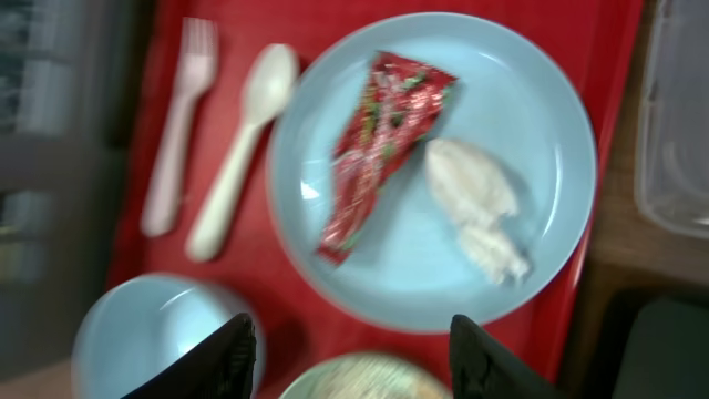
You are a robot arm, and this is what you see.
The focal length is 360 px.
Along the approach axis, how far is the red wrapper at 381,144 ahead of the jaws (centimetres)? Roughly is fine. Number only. 14
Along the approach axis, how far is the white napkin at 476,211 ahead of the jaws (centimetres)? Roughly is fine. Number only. 10
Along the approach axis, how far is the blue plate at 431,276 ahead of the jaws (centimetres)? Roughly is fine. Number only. 11
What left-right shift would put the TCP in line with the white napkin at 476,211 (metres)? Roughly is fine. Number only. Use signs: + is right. +0.07
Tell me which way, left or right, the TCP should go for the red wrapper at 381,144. right
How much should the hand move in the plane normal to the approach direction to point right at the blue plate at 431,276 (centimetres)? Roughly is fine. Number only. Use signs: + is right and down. (+5, +7)
